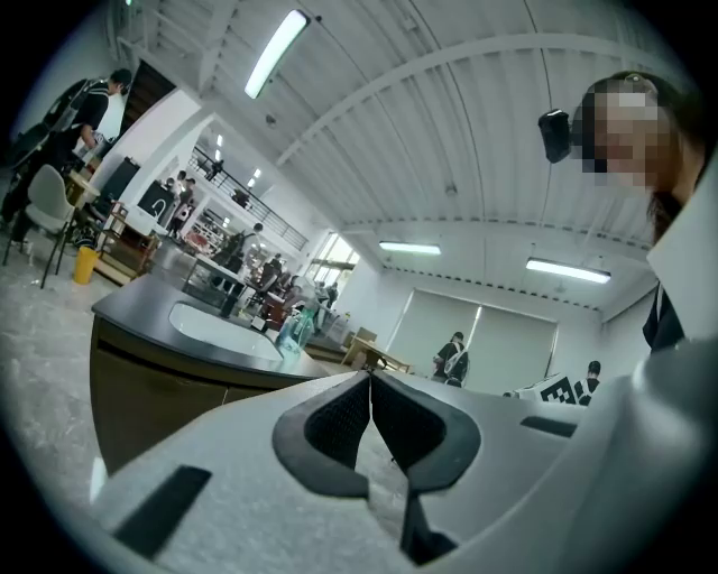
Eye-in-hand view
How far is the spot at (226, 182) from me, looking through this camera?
The camera is 531 centimetres from the spot at (226, 182).
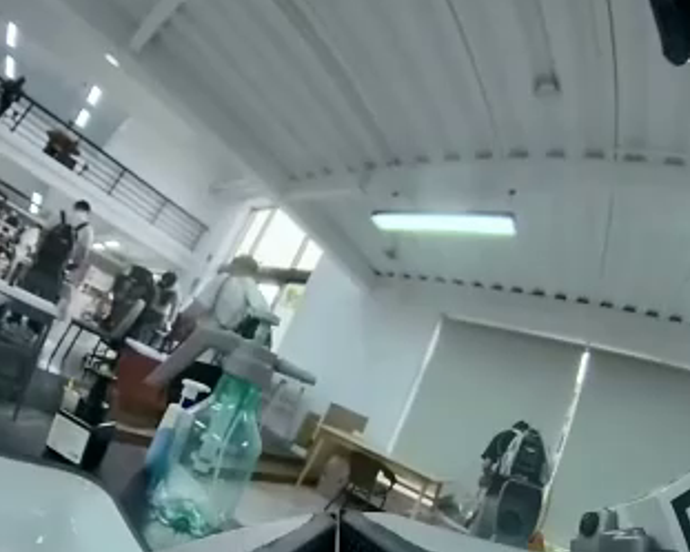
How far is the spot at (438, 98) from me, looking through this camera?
The camera is 205 centimetres from the spot at (438, 98).
